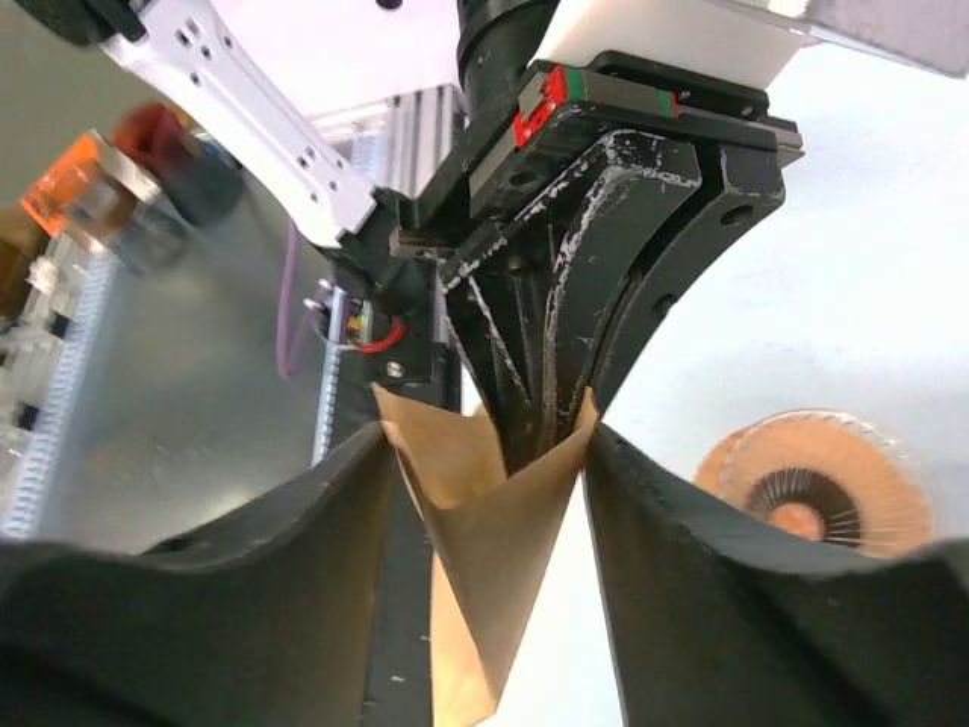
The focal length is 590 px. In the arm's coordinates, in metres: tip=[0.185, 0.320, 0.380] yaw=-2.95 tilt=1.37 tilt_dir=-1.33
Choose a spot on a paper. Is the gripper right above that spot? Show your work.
Paper: at (492, 523)
Spot straight below the gripper: (597, 595)
Offset right in the image: about 0.004 m
Offset up in the image: about -0.023 m (measured in the arm's xy plane; from this camera angle, the point appears above the landing spot)
Image right, in the arm's axes = (cos(yaw), sin(yaw)) = (cos(-2.95), sin(-2.95)) = (-0.982, -0.190)
Image up, in the arm's axes = (-sin(yaw), cos(yaw)) = (0.190, -0.982)
Move = offset right * image right + offset up * image up = 0.004 * (-0.982, -0.190) + (-0.023) * (0.190, -0.982) = (-0.008, 0.022) m
Target = tip + move = (0.185, 0.320) + (-0.008, 0.022) = (0.177, 0.342) m
Length of the move = sqrt((-0.008)^2 + 0.022^2) = 0.023 m
Lined up (within 0.02 m)? 0.023 >= 0.02, so no
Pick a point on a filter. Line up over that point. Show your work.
Filter: at (815, 473)
Spot straight below the gripper: (597, 595)
Offset right in the image: about 0.137 m
Offset up in the image: about 0.047 m
Image right, in the arm's axes = (cos(yaw), sin(yaw)) = (cos(-2.95), sin(-2.95)) = (-0.982, -0.190)
Image up, in the arm's axes = (-sin(yaw), cos(yaw)) = (0.190, -0.982)
Move = offset right * image right + offset up * image up = 0.137 * (-0.982, -0.190) + 0.047 * (0.190, -0.982) = (-0.126, -0.072) m
Target = tip + move = (0.185, 0.320) + (-0.126, -0.072) = (0.059, 0.248) m
Length of the move = sqrt((-0.126)^2 + (-0.072)^2) = 0.145 m
Lined up already (within 0.02 m)? 0.145 >= 0.02, so no
